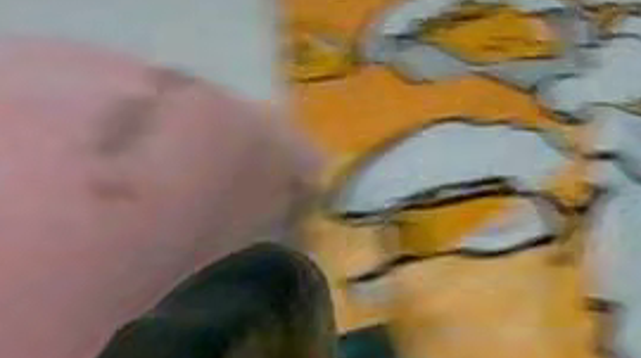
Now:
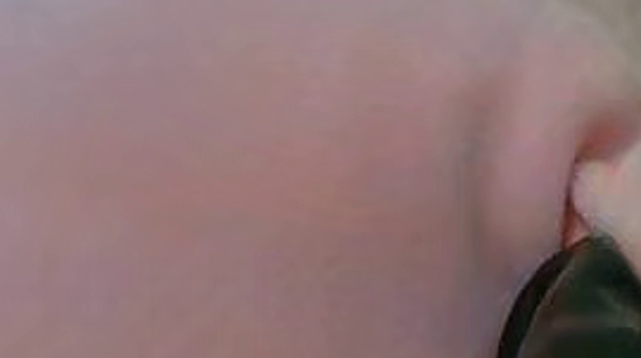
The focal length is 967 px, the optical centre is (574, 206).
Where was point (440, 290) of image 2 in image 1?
out of view
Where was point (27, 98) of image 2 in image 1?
out of view
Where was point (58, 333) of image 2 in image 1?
out of view
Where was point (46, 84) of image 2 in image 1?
out of view
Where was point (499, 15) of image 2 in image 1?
out of view
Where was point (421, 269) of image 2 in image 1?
out of view
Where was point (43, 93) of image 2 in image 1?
out of view
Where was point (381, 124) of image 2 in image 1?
out of view
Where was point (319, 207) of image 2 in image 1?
out of view
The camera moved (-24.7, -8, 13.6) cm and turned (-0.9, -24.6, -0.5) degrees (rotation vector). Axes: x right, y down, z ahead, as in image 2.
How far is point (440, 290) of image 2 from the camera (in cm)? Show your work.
In image 1: out of view, so can't triangulate
Depth ≈ 10.1 cm
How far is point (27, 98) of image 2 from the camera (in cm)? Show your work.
In image 1: out of view, so can't triangulate
Depth ≈ 10.4 cm
